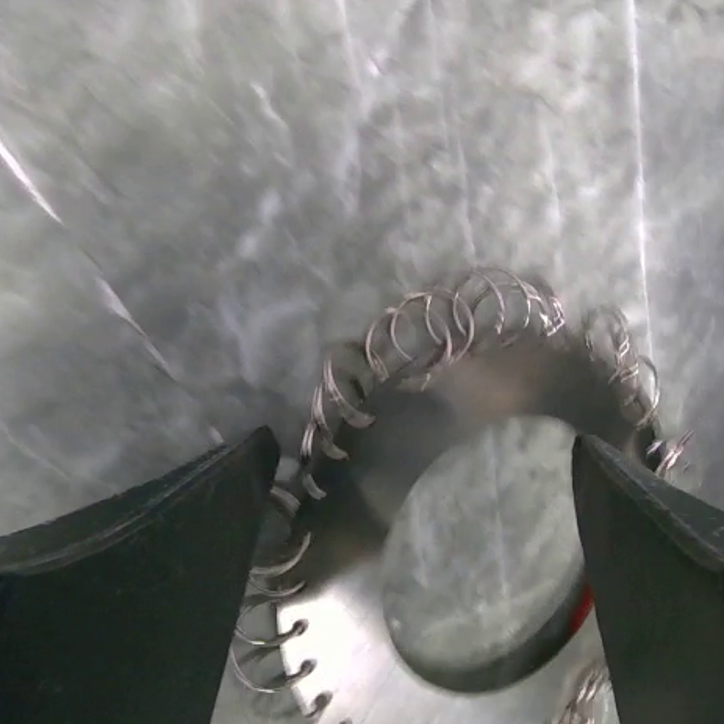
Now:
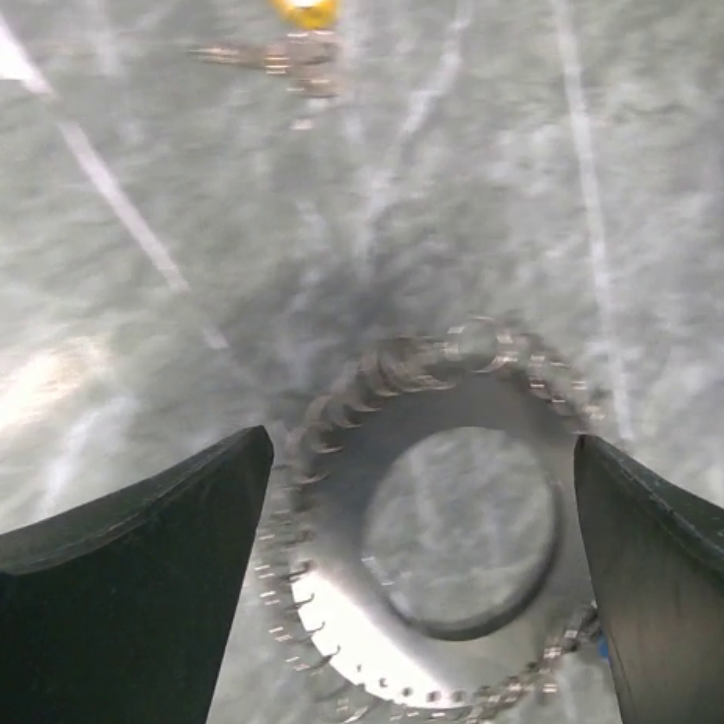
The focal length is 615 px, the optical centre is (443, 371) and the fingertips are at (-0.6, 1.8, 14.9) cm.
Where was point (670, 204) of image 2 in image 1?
[719, 136]
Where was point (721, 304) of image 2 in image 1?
out of view
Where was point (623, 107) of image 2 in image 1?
out of view
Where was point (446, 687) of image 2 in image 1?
out of view
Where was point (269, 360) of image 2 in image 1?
[205, 334]
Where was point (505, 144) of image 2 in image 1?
[542, 30]
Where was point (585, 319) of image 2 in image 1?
[622, 280]
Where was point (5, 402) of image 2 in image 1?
out of view
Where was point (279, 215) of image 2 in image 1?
[216, 103]
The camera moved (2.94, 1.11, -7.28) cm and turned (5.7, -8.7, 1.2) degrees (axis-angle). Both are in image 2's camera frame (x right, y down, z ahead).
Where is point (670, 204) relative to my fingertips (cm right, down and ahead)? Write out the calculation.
In image 1: (719, 136)
Lens distortion: small
Without the rotation = (719, 136) rotated by (-5.7, 8.7, -1.2) degrees = (823, 181)
Shift in x = 823 - 670 = 153 px
Pixels from centre = 823 - 443 = 380 px
Depth = (focal length * move right - pixels from centre * move ahead) / shift = (615 * 2.94 - 380 * (-7.28)) / 153 = (1808.1 - (-2766.4)) / 153 = 4574.5 / 153 = 29.9 cm
Right of the camera = (x - centre x) * depth / focal length = (670 - 443) * 29.9 / 615 = 11.0 cm
Down from the camera = (y - centre y) * depth / focal length = (204 - 371) * 29.9 / 615 = -8.1 cm
From the fingertips = (right, down, depth) - fingertips = (11.0, -8.1, 29.9) - (-0.6, 1.8, 14.9) = (11.6, -9.9, 15.0) cm
Would closing now pinch that exact spot? no
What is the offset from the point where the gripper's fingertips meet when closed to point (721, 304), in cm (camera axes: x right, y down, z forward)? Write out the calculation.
In image 1: out of view, so can't triangulate
Depth by eye ≈ 31.0 cm
Right of the camera = (x - centre x) * depth / focal length = (721 - 443) * 31.0 / 615 = 14.0 cm
Down from the camera = (y - centre y) * depth / focal length = (304 - 371) * 31.0 / 615 = -3.4 cm
From the fingertips = (right, down, depth) - fingertips = (14.0, -3.4, 31.0) - (-0.6, 1.8, 14.9) = (14.6, -5.2, 16.1) cm
Would closing now pinch that exact spot? no
